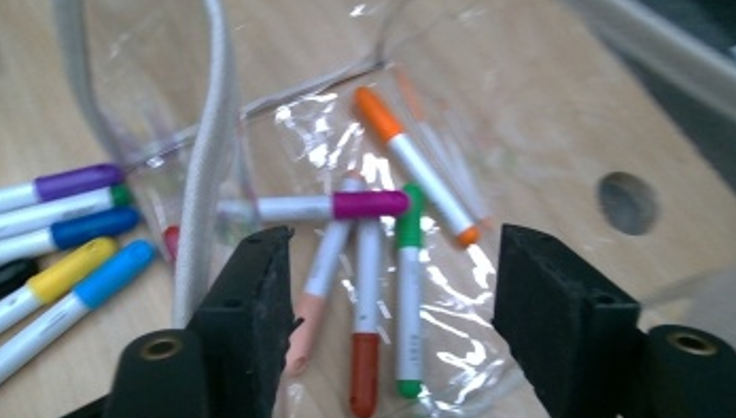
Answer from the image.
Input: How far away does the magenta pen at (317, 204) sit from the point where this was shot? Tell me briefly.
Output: Roughly 29.2 centimeters from the viewpoint.
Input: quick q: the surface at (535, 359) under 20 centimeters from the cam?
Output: yes
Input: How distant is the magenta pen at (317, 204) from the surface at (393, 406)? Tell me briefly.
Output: I'd say 12.9 centimeters.
